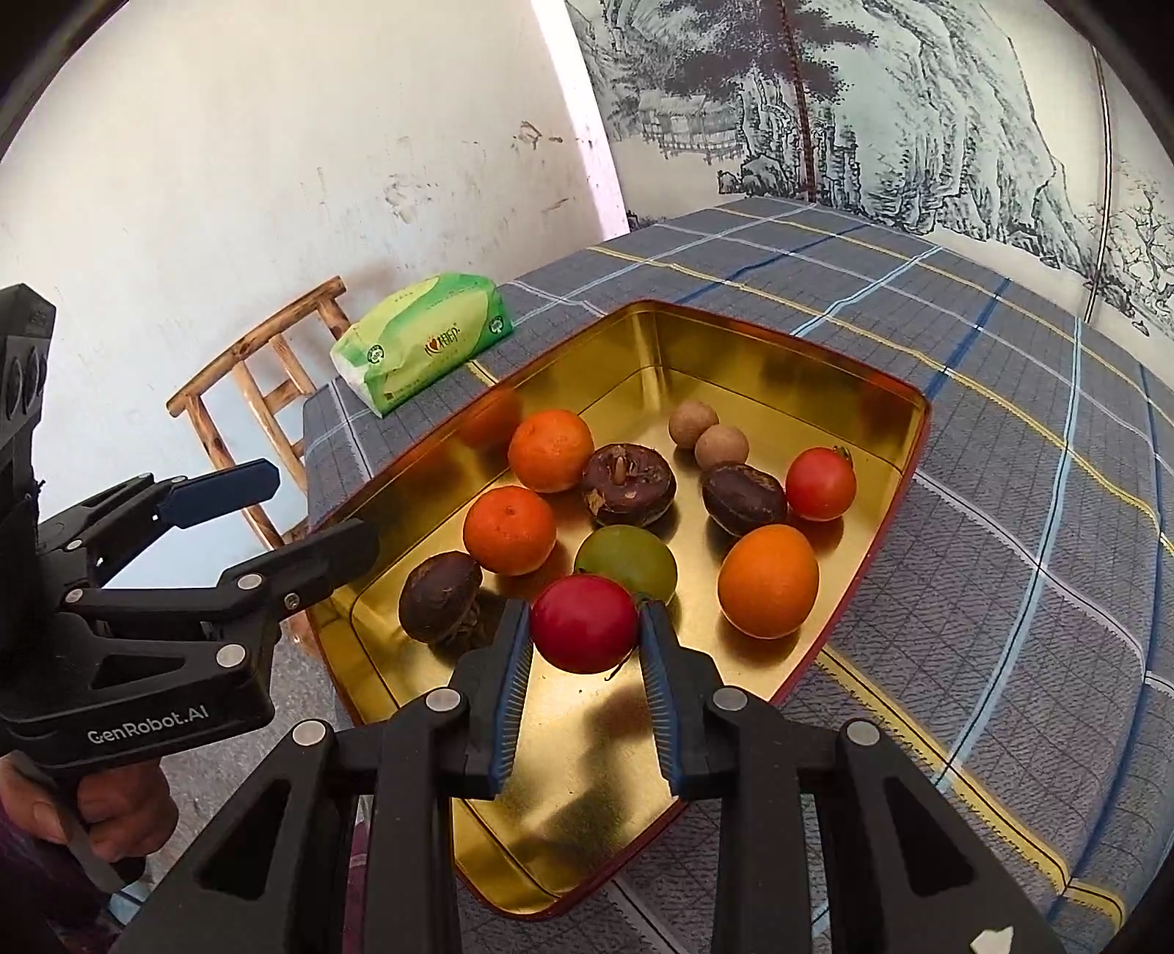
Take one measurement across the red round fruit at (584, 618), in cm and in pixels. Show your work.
Actual size ≈ 2.6 cm
Edge pixels: (584, 574), (584, 674)
Size in pixels = 674 - 574 = 100 px
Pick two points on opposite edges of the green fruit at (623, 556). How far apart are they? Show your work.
Actual size ≈ 3.5 cm
Edge pixels: (585, 540), (677, 578)
Size in pixels = √((677 - 585)² + (578 - 540)²) = 100 px
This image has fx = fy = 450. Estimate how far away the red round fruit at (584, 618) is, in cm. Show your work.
Depth = focal length · actual size / size in pixels = 450 · 2.6 / 100 = 11.7 cm
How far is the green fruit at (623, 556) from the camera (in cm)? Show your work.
Depth = focal length · actual size / size in pixels = 450 · 3.5 / 100 = 15.8 cm
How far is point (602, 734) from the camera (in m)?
0.14
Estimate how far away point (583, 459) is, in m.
0.21
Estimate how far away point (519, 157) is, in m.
0.79
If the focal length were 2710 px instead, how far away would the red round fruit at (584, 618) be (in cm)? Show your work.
Depth = focal length · actual size / size in pixels = 2710 · 2.6 / 100 = 70.5 cm
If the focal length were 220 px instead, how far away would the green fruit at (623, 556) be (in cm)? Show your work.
Depth = focal length · actual size / size in pixels = 220 · 3.5 / 100 = 7.7 cm
